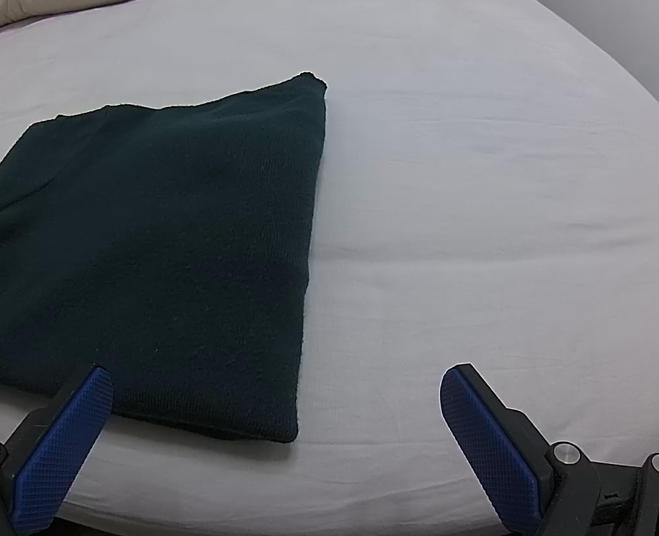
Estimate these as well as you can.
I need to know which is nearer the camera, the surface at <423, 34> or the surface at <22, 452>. The surface at <22, 452>
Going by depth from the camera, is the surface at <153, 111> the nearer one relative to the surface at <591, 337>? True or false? False
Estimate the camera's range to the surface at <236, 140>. 262 mm
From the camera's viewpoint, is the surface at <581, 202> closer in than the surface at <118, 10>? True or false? True
